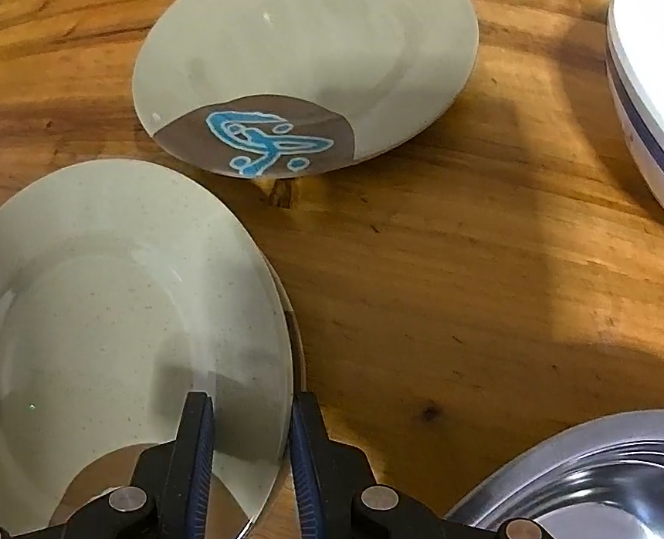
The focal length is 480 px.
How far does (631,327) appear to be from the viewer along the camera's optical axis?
137 millimetres

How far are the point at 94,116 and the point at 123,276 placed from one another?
116mm

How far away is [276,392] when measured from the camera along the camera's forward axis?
11.8cm

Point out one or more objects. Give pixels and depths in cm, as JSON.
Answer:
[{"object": "matching green plate", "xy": [306, 54], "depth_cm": 18.7}, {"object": "pale green plate", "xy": [106, 316], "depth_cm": 14.5}]

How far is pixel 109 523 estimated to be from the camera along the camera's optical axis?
0.064 meters

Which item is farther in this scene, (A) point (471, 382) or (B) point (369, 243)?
(B) point (369, 243)

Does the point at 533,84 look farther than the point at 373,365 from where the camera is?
Yes

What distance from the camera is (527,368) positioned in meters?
0.140

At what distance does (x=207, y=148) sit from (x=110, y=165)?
3.6cm

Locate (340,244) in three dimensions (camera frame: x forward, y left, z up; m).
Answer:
(0.164, -0.003, 0.009)

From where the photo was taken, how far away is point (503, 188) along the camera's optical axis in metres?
0.162

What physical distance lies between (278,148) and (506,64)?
4.20 inches

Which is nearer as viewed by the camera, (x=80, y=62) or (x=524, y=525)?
(x=524, y=525)

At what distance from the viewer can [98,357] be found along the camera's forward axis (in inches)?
5.57

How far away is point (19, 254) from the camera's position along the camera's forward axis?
153mm

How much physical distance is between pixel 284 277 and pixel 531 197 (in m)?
0.093

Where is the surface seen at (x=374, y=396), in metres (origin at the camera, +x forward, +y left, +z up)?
(0.145, -0.014, -0.039)

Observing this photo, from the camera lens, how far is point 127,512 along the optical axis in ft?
0.221
